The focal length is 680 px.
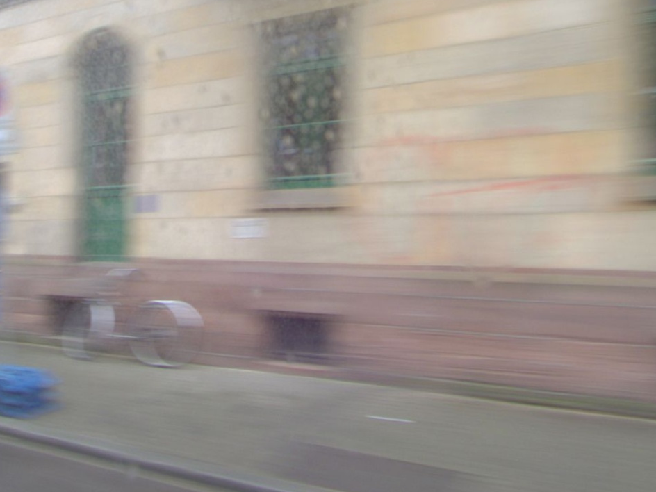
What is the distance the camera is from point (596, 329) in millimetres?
5898

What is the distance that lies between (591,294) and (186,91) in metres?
4.61

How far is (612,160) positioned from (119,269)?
5342 mm

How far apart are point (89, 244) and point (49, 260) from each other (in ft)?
1.89

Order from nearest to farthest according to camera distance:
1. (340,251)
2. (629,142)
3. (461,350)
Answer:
(629,142) < (461,350) < (340,251)

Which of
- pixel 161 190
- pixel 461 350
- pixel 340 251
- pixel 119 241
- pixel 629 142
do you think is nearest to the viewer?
pixel 629 142

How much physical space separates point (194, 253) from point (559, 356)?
3875 millimetres

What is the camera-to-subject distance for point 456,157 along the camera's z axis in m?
6.44

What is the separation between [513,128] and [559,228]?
917mm

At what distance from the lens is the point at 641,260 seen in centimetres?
580

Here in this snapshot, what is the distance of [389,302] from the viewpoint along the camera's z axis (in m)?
6.62

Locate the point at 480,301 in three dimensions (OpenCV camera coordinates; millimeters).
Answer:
(1319, 473, 6286)

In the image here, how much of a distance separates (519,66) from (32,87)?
624 cm

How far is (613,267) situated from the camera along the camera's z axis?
589cm

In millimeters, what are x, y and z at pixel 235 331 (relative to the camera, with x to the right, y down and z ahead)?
(-1004, 892, 7354)

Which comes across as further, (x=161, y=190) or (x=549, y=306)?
(x=161, y=190)

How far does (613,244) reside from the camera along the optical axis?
5900mm

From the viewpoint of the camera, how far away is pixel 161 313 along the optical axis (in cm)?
773

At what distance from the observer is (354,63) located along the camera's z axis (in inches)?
268

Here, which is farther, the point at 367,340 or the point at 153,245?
the point at 153,245

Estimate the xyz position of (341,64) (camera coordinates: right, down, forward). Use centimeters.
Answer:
(13, -181, 714)

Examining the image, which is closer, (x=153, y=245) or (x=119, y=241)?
(x=153, y=245)

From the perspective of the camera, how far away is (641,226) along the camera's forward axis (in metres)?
5.80
